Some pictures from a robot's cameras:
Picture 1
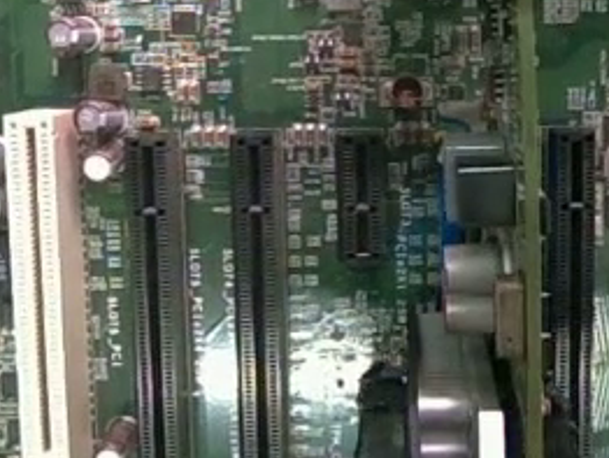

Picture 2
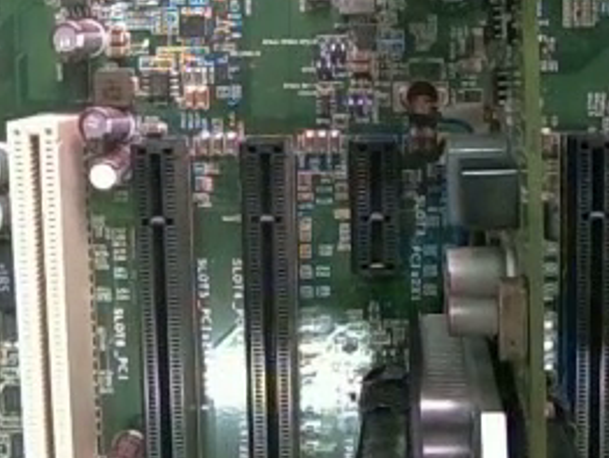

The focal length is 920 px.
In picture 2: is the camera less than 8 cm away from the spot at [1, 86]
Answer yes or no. No
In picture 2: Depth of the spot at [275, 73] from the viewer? 17.7 cm
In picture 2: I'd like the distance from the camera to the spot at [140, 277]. 18.4 cm
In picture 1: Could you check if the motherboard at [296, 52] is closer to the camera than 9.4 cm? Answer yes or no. No
